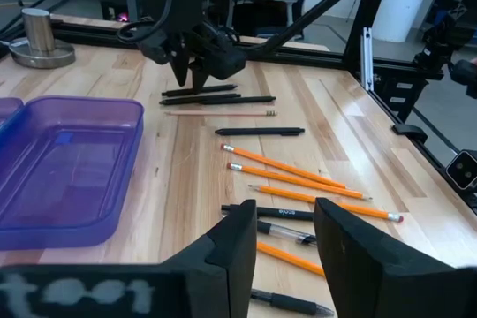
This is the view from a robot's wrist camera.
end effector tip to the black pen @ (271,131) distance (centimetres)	34.3
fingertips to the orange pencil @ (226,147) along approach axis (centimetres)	28.5
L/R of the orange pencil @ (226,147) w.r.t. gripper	left
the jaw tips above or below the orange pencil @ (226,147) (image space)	below
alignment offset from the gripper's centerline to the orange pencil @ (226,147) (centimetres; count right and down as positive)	[-6.1, 6.1]
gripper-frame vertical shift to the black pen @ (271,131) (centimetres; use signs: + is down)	5.2
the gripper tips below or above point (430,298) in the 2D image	above
